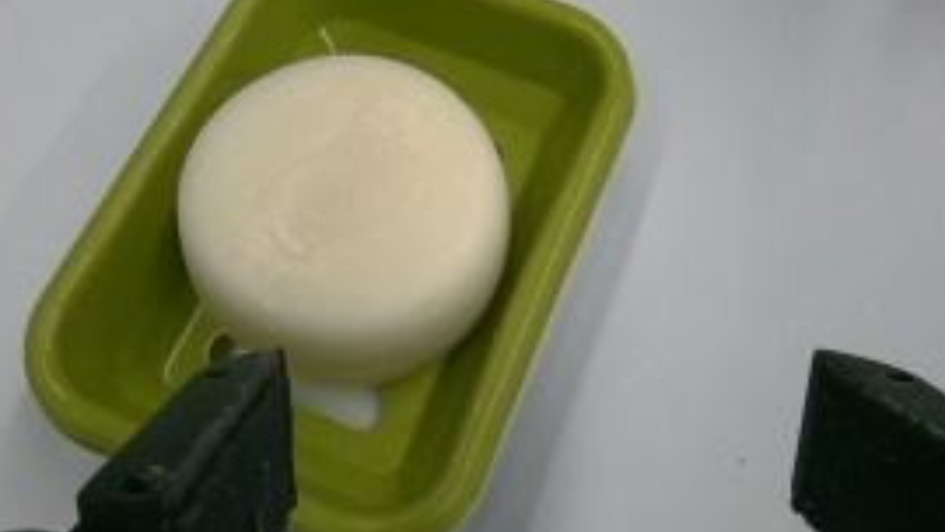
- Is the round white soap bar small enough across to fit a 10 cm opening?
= yep
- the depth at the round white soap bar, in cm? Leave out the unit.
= 14.6
